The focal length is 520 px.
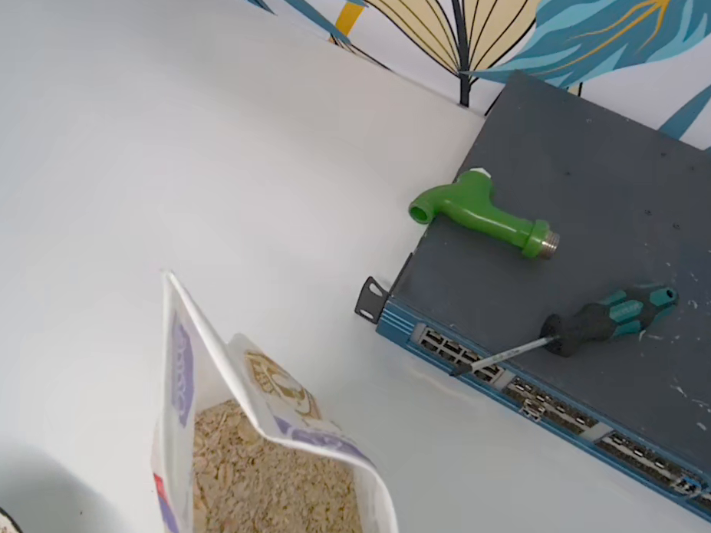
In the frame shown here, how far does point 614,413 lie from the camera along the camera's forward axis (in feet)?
1.142

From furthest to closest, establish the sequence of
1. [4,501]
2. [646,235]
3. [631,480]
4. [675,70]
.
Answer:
[675,70], [646,235], [631,480], [4,501]

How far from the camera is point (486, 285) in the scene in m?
0.386

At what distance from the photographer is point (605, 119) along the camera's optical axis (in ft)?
1.679

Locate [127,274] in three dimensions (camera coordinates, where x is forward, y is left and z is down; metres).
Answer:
(0.390, 0.179, 0.007)

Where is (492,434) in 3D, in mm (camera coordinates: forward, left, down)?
(372, -95, 113)

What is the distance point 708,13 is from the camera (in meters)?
0.457

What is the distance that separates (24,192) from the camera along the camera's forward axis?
415 millimetres

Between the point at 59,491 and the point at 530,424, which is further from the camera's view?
the point at 530,424

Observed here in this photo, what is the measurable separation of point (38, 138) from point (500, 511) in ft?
1.552

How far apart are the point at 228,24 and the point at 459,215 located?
35.1 centimetres

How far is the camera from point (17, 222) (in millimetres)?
397

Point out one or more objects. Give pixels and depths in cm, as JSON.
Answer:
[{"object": "green pipe fitting", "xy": [478, 212], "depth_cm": 39.9}, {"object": "screwdriver", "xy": [607, 321], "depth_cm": 35.6}]

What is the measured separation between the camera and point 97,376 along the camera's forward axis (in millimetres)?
341

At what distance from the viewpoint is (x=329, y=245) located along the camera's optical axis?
17.26 inches

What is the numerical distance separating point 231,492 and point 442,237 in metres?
0.258

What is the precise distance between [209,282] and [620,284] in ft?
1.019

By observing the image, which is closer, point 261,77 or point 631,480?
point 631,480
